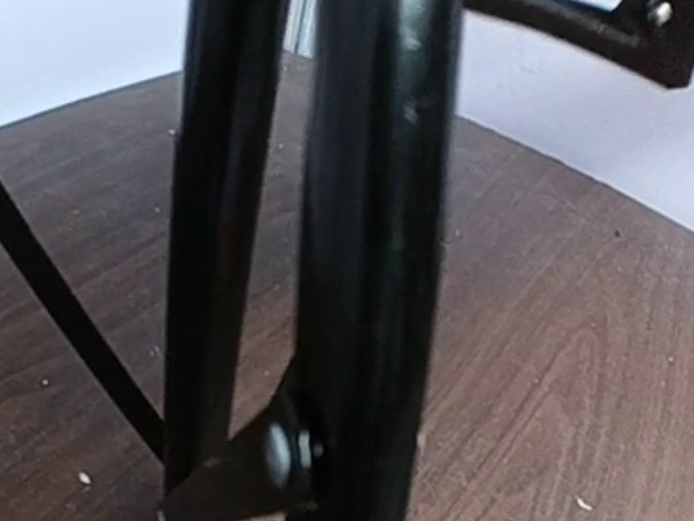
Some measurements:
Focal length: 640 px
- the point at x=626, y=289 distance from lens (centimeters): 42.0
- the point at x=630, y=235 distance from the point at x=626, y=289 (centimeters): 9.5
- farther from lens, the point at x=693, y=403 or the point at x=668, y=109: point at x=668, y=109
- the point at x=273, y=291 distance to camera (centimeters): 33.0
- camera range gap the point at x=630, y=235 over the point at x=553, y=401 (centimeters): 19.1
